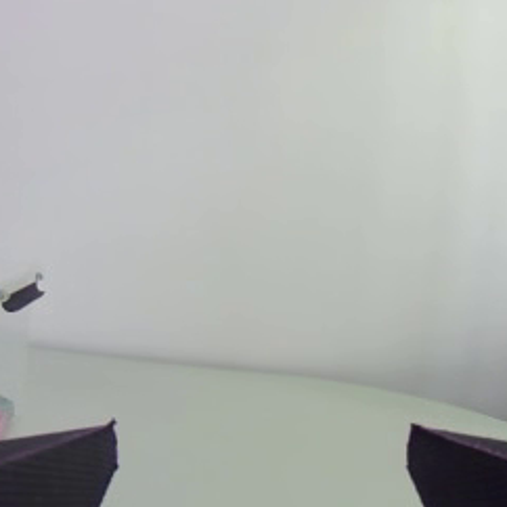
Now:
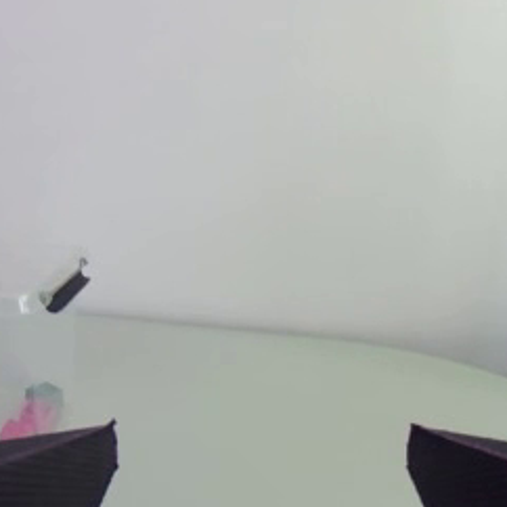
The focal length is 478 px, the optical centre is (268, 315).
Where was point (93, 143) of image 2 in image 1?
[48, 183]
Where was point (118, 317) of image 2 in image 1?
[63, 350]
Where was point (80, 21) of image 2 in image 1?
[42, 66]
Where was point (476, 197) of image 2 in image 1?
[410, 234]
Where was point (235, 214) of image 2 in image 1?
[180, 253]
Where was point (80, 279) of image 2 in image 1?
[35, 291]
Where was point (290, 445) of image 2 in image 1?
[232, 460]
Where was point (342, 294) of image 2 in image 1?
[283, 330]
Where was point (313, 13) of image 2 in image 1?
[256, 63]
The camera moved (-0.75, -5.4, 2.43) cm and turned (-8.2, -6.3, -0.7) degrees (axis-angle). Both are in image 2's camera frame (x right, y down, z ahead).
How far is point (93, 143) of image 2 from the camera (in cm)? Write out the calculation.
Same point in image 1: (48, 183)
Lens distortion: too large to triangulate
Depth by eye ≈ 69.3 cm
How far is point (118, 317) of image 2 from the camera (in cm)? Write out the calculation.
Same point in image 1: (63, 350)
Lens distortion: too large to triangulate
Depth by eye ≈ 78.4 cm
